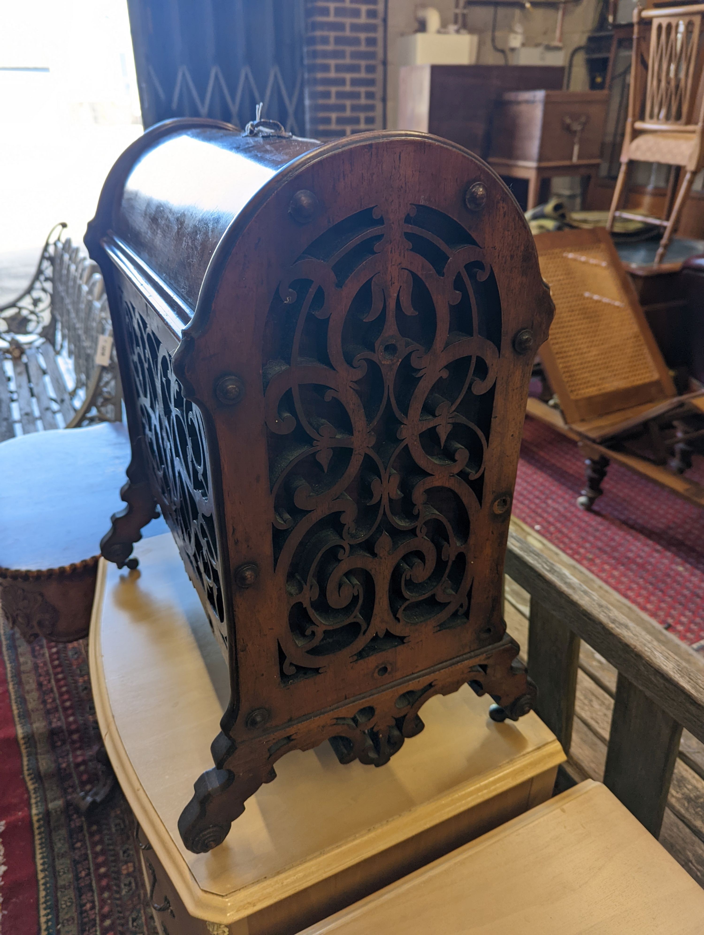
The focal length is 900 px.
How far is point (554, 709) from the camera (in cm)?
121.4
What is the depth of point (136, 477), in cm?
141.4
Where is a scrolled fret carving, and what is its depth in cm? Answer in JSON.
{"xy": [380, 433], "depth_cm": 89.1}
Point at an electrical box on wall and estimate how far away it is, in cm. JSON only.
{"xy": [438, 49], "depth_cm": 406.8}
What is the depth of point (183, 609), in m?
1.384
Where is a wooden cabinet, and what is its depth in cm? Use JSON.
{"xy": [323, 423], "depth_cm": 84.6}
